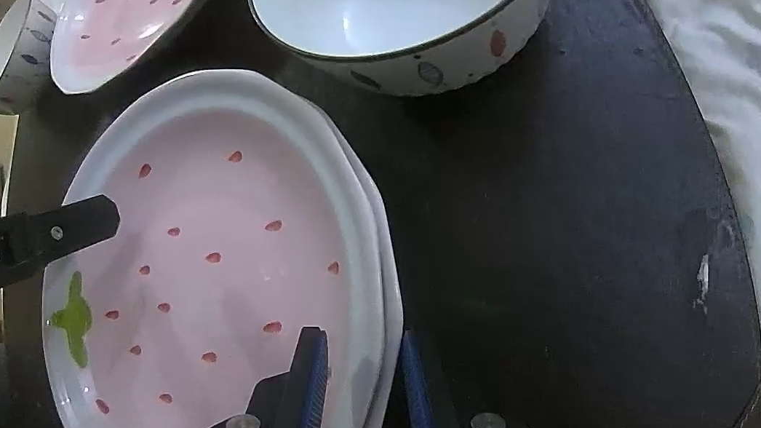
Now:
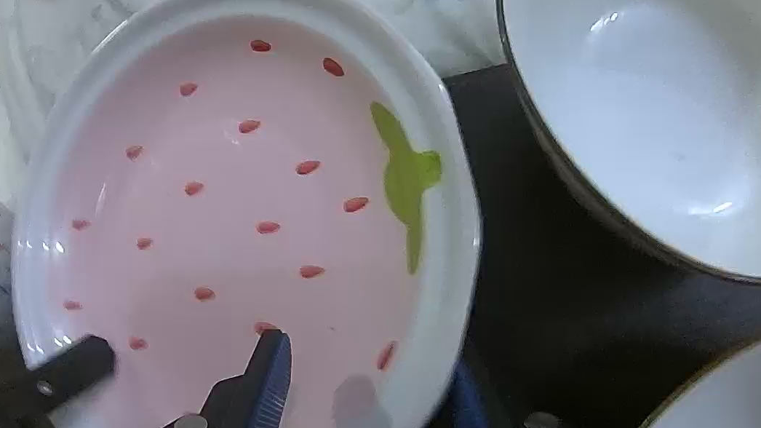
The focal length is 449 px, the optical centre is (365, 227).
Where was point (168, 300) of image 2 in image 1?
[137, 11]
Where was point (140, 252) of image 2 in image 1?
out of view
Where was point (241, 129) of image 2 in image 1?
out of view
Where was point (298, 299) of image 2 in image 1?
out of view
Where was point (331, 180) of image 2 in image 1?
out of view
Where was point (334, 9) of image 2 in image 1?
out of view
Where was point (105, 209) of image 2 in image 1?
out of view
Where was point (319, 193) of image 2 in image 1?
out of view
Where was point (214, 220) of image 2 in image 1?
out of view
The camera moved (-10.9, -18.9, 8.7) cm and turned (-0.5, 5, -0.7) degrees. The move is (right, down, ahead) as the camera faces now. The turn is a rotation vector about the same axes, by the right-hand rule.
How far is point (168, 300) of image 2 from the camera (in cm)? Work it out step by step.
Match in image 1: (137, 11)
Lens distortion: too large to triangulate
Estimated depth ≈ 16.3 cm
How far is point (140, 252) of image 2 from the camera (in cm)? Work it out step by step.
Match in image 1: out of view, so can't triangulate
Estimated depth ≈ 17.0 cm
